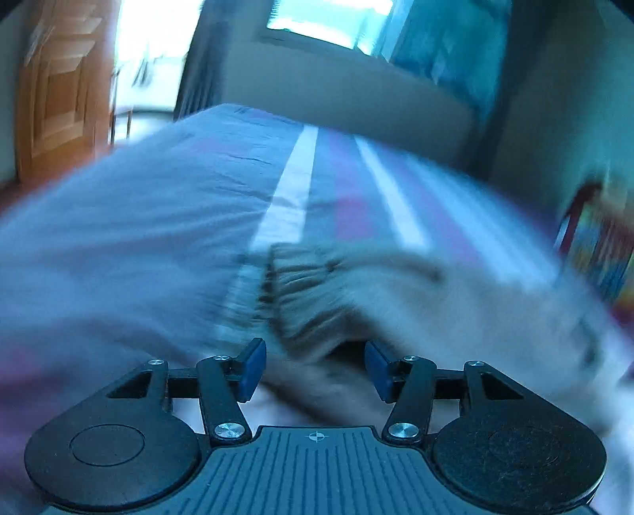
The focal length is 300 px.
**does the spot at pixel (336,99) exceed 3 meters in distance from the camera
True or false?**
false

**distance camera the spot at pixel (465,240)
Measure in m. Roughly is fine.**
0.52

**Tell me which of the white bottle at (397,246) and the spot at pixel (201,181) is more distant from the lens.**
no white bottle in this image

